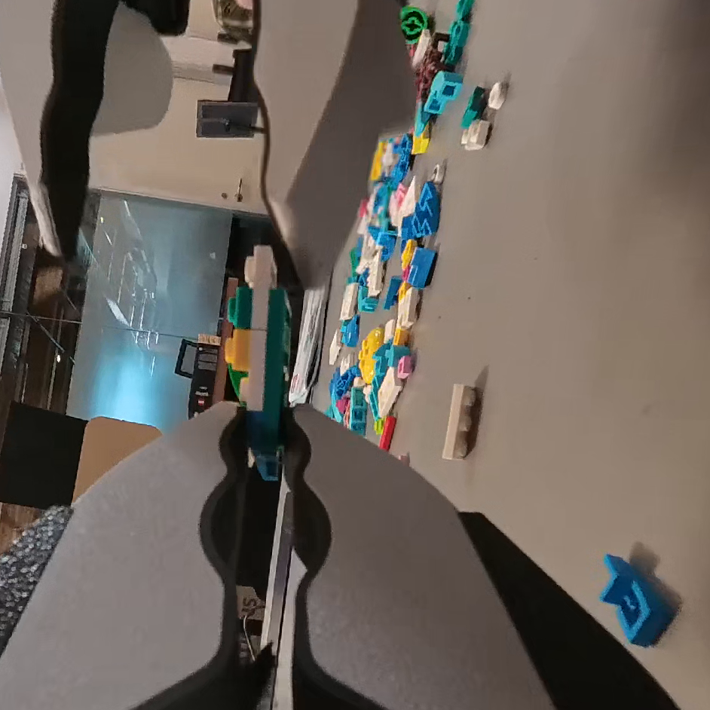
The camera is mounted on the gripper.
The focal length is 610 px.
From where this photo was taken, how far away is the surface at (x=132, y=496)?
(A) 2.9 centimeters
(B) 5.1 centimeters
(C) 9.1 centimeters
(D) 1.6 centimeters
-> C
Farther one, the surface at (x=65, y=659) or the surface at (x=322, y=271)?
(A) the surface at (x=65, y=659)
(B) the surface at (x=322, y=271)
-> B
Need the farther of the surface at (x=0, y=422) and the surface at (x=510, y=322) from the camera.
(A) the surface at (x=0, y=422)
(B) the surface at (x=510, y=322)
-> A
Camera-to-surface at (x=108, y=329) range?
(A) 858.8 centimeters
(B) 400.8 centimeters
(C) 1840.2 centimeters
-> B
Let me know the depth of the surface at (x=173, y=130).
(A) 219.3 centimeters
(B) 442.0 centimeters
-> B
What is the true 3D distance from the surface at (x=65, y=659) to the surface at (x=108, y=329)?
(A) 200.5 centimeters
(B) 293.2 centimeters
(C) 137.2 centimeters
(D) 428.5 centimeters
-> D
